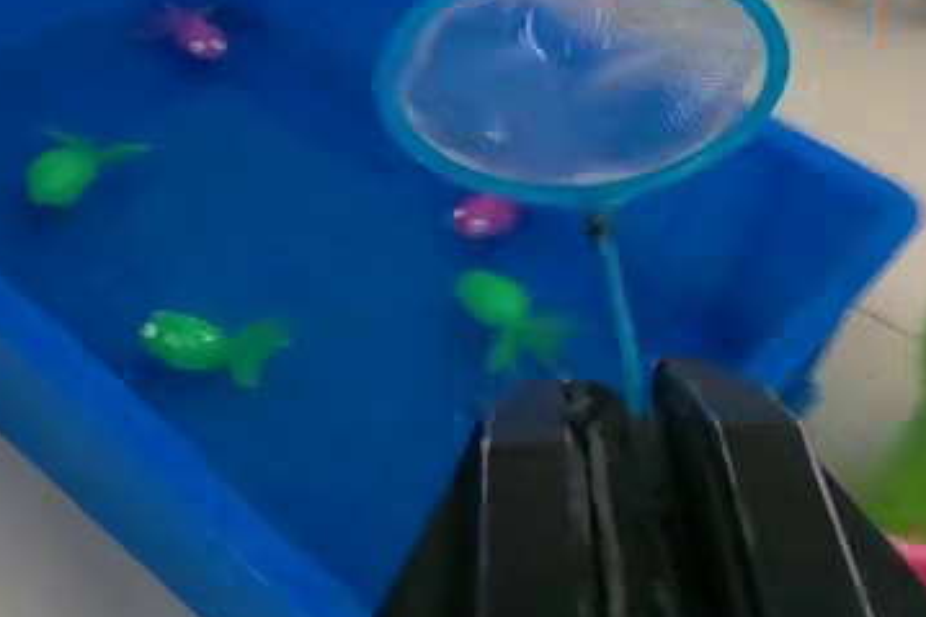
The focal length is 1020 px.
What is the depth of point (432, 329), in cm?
29.3
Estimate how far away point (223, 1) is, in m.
0.390
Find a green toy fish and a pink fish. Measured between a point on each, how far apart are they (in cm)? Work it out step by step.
Green toy fish: pixel (488, 295), depth ≈ 29.3 cm
Pink fish: pixel (481, 218), depth ≈ 31.7 cm
Difference in the image plane ≈ 2.6 cm
Depth difference = 31.7 - 29.3 = 2.4 cm
Straight-line distance = √(difference in the image plane² + depth difference²) = √(2.6² + 2.4²) = 3.5 cm
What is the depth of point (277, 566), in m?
0.184
